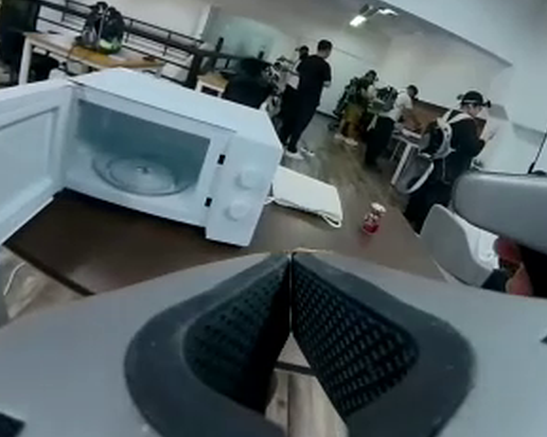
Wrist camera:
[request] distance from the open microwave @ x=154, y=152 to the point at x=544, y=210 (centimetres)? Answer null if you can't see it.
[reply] 83 centimetres
